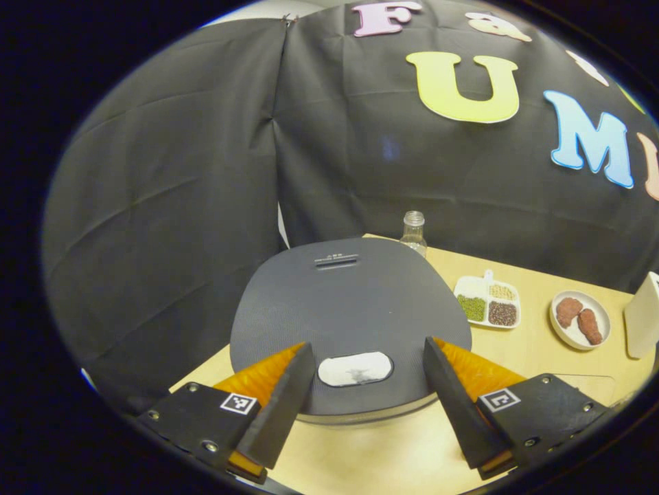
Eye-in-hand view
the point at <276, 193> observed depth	86.3 centimetres
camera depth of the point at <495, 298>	39.9 centimetres
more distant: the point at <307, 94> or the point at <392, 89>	the point at <307, 94>
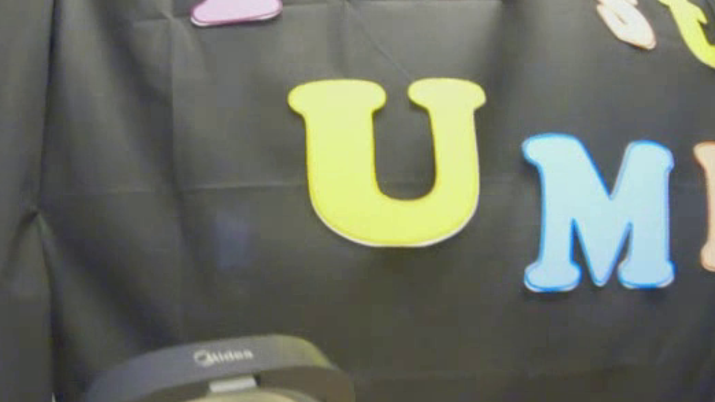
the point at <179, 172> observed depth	79.7 centimetres
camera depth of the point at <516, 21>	82.7 centimetres
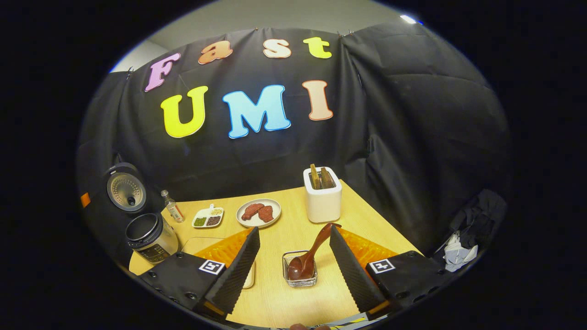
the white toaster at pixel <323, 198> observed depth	47.5 centimetres
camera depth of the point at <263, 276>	30.6 centimetres
